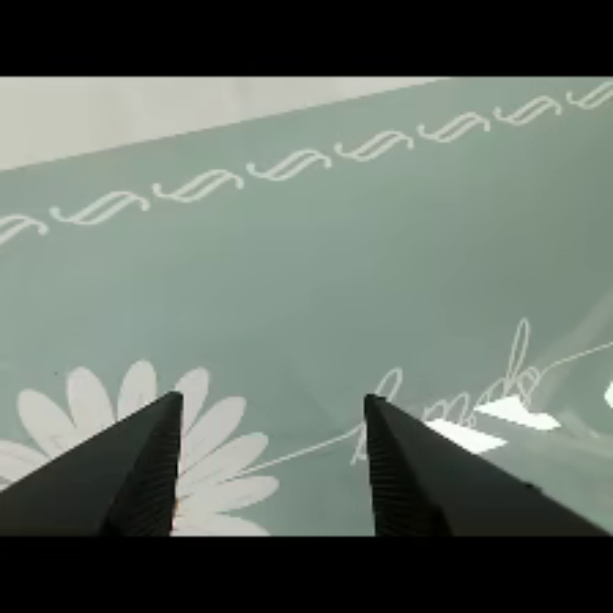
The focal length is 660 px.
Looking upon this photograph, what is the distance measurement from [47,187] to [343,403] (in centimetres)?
14.1

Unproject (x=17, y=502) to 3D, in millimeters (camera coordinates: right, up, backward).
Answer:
(-30, -21, -74)

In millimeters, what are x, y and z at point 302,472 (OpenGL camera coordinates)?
(7, -65, -275)

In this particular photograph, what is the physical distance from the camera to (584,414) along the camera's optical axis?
0.318 meters

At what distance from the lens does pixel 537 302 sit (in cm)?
29.3

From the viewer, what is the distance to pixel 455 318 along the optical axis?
281mm

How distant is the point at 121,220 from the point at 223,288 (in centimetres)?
4.4

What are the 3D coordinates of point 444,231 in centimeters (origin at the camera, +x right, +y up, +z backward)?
(6.5, 3.5, -27.0)

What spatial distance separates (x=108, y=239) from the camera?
8.97 inches

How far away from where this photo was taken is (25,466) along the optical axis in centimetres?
23.7

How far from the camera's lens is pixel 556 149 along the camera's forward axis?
0.911 ft

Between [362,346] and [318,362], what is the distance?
0.78 inches

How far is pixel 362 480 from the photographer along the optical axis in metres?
0.286

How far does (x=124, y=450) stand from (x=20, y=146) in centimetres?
15.6

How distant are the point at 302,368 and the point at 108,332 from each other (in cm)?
7.7

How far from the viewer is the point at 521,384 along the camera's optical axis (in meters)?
0.301

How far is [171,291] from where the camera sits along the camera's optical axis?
239 mm

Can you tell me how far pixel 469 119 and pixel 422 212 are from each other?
41mm
